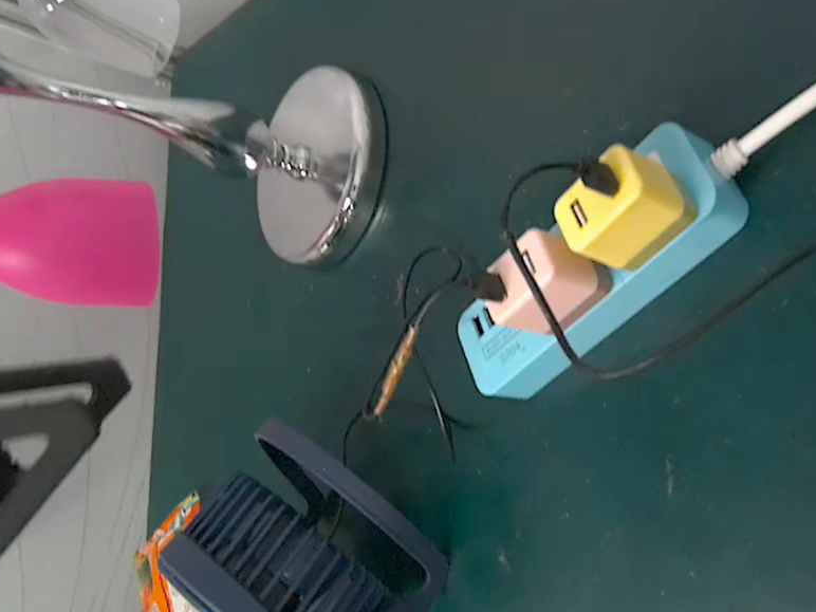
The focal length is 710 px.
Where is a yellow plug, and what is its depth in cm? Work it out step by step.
Location: (622, 228)
Opposite edges: (580, 254), (665, 169)
Apparent size = sqrt((665 - 580)**2 + (254 - 169)**2) = 120 px
Real size ~ 4.6 cm
Distance = focal length * real size / apparent size = 710 * 4.6 / 120 = 27.2 cm
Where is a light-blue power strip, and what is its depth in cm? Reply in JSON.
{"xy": [516, 360], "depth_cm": 37.2}
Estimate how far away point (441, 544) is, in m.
0.425
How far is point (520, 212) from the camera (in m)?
0.412
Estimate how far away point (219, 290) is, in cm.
65.6
